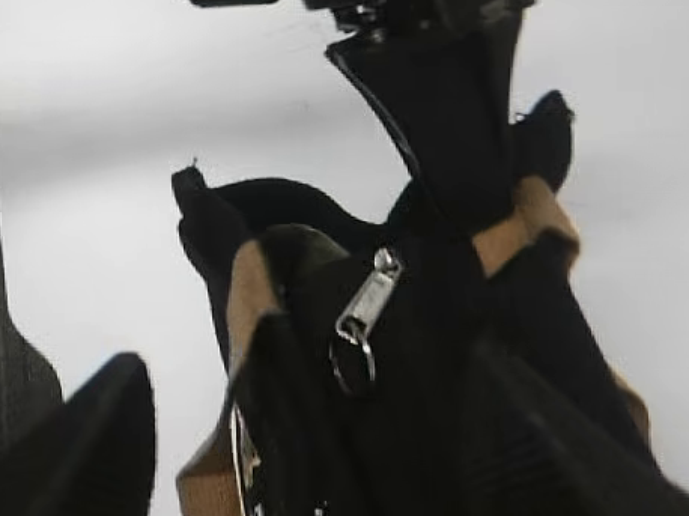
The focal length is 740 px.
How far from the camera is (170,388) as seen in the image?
404 millimetres

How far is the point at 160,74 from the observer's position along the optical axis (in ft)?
1.72

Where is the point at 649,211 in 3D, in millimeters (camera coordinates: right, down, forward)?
(182, -28, 452)

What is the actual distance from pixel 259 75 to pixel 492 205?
334 mm

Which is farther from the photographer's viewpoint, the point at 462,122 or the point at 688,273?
the point at 688,273

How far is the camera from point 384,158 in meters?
0.48

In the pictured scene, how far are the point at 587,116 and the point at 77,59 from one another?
36.0 centimetres

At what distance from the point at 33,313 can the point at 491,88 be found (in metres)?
0.33

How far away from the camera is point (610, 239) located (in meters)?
0.44

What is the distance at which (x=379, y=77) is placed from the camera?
207 mm

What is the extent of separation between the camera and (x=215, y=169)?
0.48 metres

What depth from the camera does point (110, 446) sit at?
9.5 cm

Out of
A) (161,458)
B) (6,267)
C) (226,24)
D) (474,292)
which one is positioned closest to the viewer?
(474,292)

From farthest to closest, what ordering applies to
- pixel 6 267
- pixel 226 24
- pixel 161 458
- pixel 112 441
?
pixel 226 24 → pixel 6 267 → pixel 161 458 → pixel 112 441

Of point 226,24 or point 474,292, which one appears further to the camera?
point 226,24

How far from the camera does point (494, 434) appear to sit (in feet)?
0.34

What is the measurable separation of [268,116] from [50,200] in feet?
0.50

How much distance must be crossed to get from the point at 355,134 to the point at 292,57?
0.279 feet

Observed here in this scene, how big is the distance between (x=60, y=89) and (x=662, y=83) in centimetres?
41.3

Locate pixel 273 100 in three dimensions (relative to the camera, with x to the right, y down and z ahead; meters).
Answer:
(-0.049, -0.109, 0.508)

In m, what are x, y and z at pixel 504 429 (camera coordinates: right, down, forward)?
(0.022, 0.023, 0.101)

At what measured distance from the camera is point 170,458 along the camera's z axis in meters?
0.39

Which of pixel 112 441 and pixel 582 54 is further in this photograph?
pixel 582 54
